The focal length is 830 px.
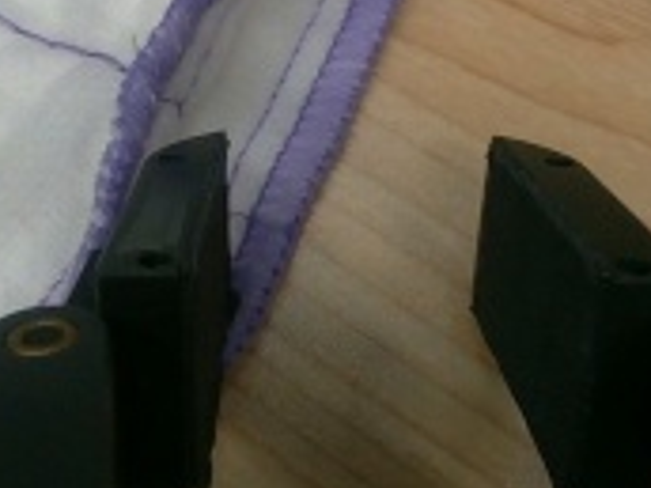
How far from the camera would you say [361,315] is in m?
0.11

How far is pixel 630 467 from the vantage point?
0.253ft

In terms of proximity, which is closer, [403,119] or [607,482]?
[607,482]

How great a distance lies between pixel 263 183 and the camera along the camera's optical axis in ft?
0.39

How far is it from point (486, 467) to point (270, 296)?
0.03 meters

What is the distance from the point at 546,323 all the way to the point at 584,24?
71 mm

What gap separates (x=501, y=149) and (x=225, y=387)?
0.151 ft

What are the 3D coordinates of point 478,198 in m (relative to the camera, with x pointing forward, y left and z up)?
(0.119, -0.022, 0.007)

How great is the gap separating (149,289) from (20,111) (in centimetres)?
6.5

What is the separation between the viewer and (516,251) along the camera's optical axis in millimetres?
86

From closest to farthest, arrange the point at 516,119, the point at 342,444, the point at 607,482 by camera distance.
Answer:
the point at 607,482 < the point at 342,444 < the point at 516,119

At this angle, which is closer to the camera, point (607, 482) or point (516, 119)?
point (607, 482)

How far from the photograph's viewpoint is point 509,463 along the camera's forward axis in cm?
10.5

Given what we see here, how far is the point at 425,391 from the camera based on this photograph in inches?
4.25

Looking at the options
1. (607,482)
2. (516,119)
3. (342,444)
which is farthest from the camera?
(516,119)

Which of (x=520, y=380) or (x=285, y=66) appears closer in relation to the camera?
(x=520, y=380)

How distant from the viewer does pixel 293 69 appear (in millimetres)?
127

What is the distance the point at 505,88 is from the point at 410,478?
0.196ft

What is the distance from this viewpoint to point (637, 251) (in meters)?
0.07

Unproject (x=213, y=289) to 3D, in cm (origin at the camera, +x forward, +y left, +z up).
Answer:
(8.2, 1.1, -0.4)

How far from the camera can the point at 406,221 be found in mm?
117

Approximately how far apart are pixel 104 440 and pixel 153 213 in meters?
0.03

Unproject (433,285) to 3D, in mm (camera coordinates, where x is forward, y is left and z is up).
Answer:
(114, -14, -5)
